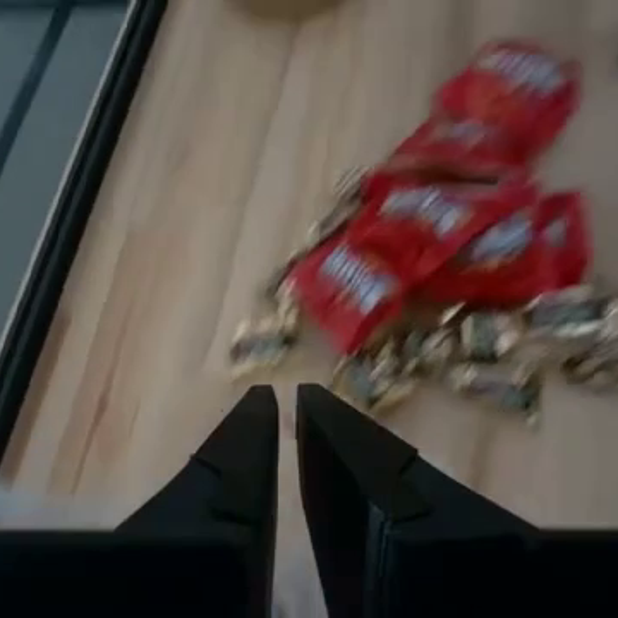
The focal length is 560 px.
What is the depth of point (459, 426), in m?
0.321
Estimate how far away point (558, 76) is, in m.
0.362
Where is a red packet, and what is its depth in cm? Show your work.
Position in the image: (515, 91)
Edge pixels: (471, 65), (567, 118)
Apparent span = √((567 - 471)² + (118 - 65)²) = 110 px
Physical span ≈ 7.2 cm
Depth = focal length · physical span / apparent span = 560 · 7.2 / 110 = 36.7 cm
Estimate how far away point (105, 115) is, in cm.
46.8
